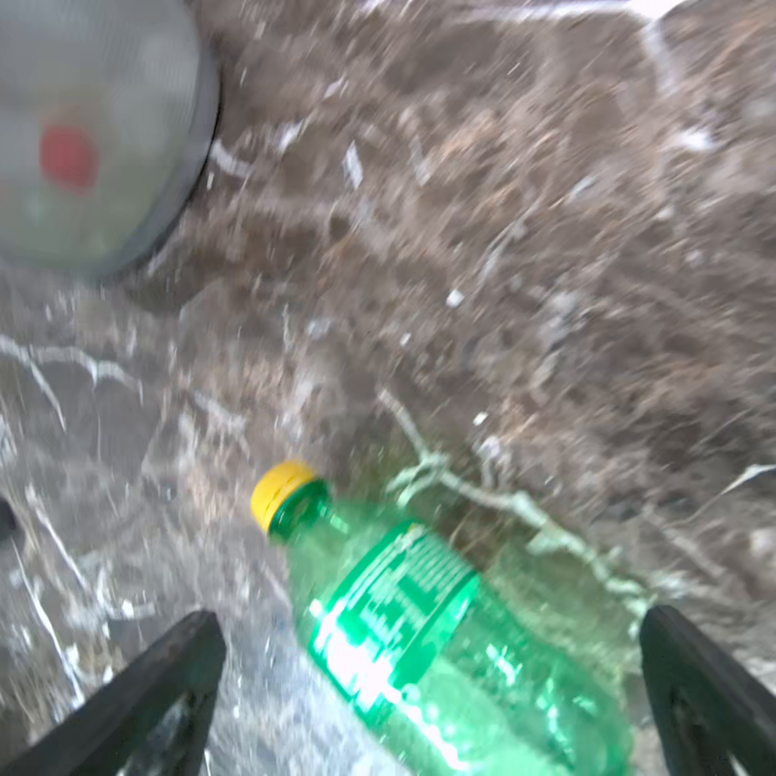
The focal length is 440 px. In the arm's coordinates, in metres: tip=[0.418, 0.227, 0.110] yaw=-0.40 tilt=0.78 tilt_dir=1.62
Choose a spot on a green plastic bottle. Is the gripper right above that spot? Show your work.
Green plastic bottle: at (467, 696)
Going straight down, the gripper lands at: (518, 560)
Error right in the image ≈ -0.004 m
Error up in the image ≈ -0.028 m
Image right, in the arm's axes = (cos(yaw), sin(yaw)) = (cos(-0.40), sin(-0.40)) = (0.921, -0.389)
Image up, in the arm's axes = (-sin(yaw), cos(yaw)) = (0.389, 0.921)
Move = error right × image right + error up × image up = -0.004 × (0.921, -0.389) + (-0.028) × (0.389, 0.921) = (-0.015, -0.024) m
Target = tip + move = (0.418, 0.227) + (-0.015, -0.024) = (0.403, 0.203) m
Length of the move = √((-0.015)² + (-0.024)²) = 0.028 m
Lined up (within 0.02 m)? 0.028 ≥ 0.02, so no
